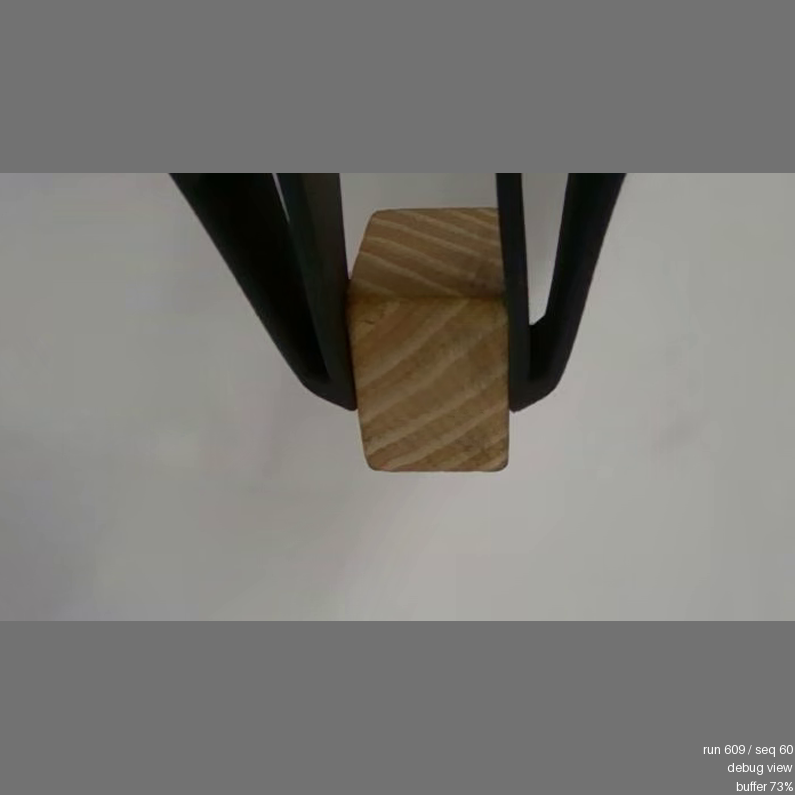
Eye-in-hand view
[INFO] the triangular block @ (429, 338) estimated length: 0.05 m
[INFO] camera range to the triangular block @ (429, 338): 0.12 m
